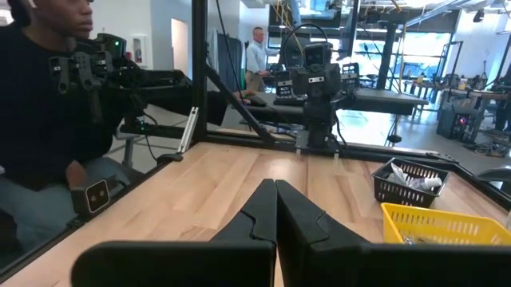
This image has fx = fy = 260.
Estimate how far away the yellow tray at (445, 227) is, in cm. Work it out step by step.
Physical size ≈ 15.6 cm
Edges: (384, 223), (502, 225)
Apparent size = sqrt((502 - 384)^2 + (225 - 223)^2) = 118 px
Depth = focal length * physical size / apparent size = 260 * 15.6 / 118 = 34.4 cm
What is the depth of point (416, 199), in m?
0.458
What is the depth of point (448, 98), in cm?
385.9
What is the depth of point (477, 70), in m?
3.611
